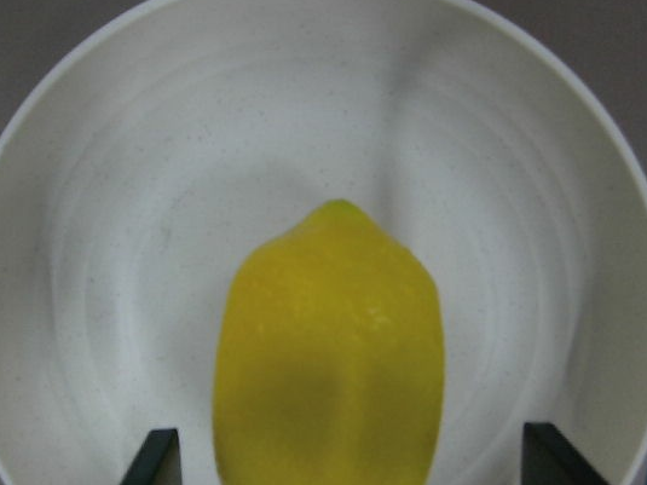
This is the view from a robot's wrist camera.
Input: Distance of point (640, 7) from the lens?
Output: Approx. 16.5 cm
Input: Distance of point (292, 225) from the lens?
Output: Approx. 17.3 cm
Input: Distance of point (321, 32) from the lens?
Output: Approx. 15.6 cm
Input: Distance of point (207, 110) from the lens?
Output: Approx. 16.6 cm
